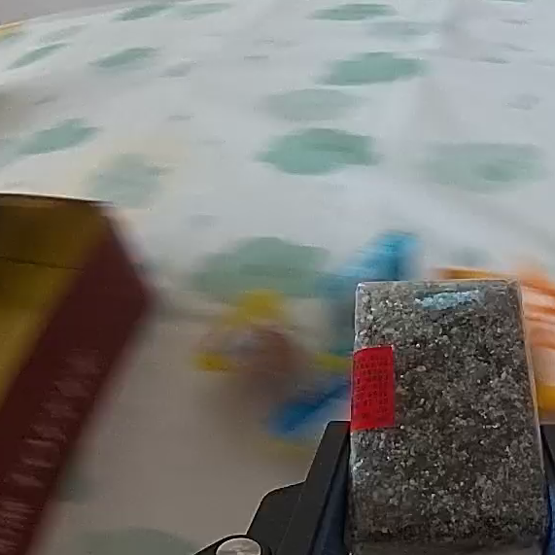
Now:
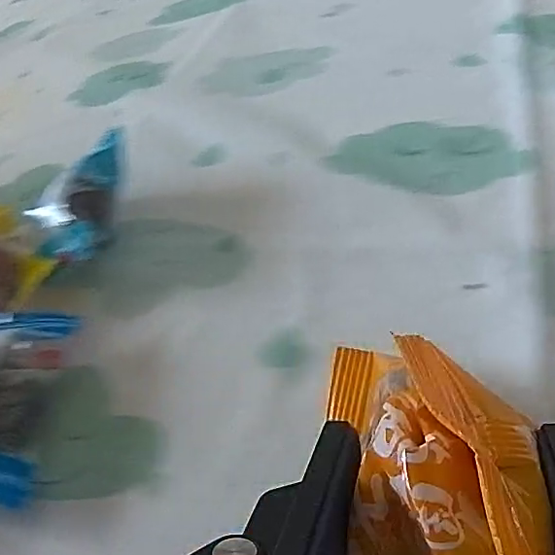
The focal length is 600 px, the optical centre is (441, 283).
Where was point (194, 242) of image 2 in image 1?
hidden
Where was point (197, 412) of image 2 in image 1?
hidden
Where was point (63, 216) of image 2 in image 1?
hidden
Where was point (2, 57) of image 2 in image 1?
[134, 89]
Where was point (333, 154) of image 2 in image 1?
out of view
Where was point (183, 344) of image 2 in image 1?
hidden
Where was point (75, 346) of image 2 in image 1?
hidden
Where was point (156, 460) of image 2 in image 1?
hidden
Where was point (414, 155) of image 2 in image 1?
out of view
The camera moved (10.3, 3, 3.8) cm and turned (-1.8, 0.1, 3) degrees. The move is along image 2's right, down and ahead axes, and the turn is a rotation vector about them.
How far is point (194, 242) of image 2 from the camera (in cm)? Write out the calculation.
In image 1: hidden, so can't triangulate
Depth: about 19.0 cm
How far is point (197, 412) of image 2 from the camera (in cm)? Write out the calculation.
In image 1: hidden, so can't triangulate
Depth: about 14.7 cm
